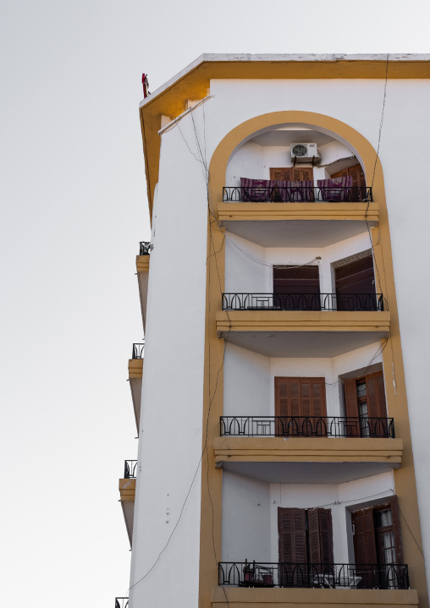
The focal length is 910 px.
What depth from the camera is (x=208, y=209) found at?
2497 cm

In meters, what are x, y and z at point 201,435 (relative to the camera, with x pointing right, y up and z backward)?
(-0.31, -3.12, -21.56)

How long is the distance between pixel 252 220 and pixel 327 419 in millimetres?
5625

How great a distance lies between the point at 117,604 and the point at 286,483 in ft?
16.3

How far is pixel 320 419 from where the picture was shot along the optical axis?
22891 millimetres

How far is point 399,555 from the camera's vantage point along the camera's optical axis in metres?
20.2

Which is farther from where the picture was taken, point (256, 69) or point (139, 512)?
point (256, 69)

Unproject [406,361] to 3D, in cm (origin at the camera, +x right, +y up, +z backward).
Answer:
(467, -140, -2223)

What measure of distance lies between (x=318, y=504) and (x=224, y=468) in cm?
264

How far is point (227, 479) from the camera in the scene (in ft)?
70.3

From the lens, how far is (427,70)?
87.7 feet

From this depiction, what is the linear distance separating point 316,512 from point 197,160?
10370 mm

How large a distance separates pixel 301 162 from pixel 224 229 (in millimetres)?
4044

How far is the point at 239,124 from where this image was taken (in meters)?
26.5

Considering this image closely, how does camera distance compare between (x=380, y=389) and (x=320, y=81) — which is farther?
(x=320, y=81)

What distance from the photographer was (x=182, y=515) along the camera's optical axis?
2078 centimetres

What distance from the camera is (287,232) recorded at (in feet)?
82.1

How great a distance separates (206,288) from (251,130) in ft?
18.1

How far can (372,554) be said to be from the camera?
21.2m

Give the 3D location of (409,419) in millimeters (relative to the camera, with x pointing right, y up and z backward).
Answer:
(4575, -2711, -21516)

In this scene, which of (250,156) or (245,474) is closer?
(245,474)
